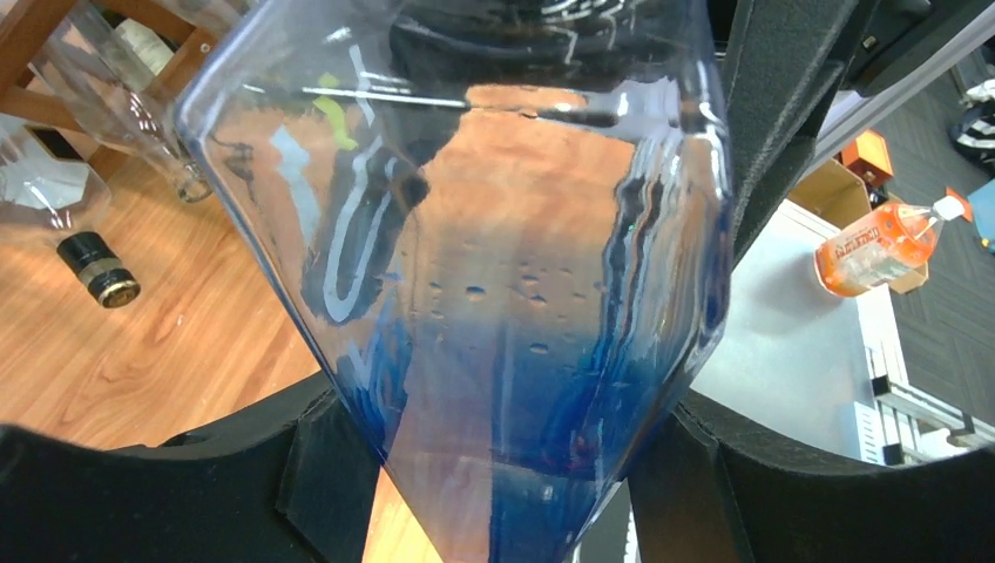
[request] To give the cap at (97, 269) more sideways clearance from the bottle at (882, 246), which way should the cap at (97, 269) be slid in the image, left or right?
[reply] left
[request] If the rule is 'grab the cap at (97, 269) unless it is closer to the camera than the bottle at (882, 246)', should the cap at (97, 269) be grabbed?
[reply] no
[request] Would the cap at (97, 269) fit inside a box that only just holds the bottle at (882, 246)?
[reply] yes
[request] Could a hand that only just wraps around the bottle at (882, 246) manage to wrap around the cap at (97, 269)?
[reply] yes
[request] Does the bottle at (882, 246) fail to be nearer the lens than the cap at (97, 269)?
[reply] yes
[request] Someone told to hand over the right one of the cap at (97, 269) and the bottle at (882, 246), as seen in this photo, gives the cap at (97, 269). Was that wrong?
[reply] yes
